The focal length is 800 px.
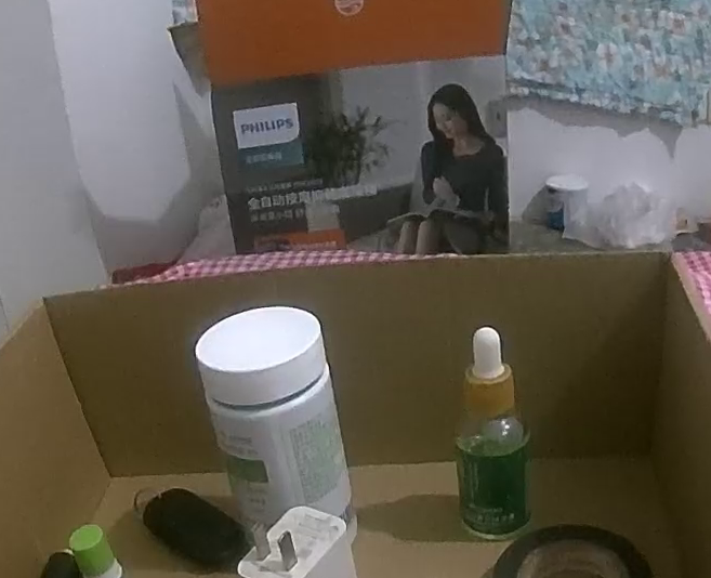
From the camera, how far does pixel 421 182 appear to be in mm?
1223

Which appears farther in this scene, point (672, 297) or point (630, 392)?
point (630, 392)

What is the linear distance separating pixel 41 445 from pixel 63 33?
1176mm

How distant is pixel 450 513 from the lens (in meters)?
0.371

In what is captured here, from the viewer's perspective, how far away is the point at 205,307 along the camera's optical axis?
1.253ft

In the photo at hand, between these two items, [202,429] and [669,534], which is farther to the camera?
[202,429]

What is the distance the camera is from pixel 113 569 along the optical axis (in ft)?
0.997

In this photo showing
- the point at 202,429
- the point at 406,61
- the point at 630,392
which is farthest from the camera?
the point at 406,61

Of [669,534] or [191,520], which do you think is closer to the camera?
[669,534]

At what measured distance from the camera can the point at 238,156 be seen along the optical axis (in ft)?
3.991

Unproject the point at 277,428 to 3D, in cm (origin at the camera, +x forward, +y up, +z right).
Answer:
(32.1, -5.4, -3.1)

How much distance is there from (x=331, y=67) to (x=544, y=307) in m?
0.865

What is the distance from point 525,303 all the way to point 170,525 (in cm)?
19.8

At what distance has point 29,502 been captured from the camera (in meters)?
0.355

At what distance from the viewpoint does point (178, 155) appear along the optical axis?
1.814 metres

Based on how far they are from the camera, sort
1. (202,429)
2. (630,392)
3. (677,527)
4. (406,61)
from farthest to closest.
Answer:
(406,61) → (202,429) → (630,392) → (677,527)

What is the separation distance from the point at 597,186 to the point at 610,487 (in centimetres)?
151.0

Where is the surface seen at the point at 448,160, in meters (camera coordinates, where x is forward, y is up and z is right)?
(1.205, 0.192, 0.132)

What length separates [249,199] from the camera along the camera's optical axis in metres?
1.247

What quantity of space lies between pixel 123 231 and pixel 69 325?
1242mm

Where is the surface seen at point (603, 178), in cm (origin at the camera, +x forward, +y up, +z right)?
(177.6, 26.1, 54.3)

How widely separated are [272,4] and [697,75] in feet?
3.266

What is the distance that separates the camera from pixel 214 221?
1724 mm
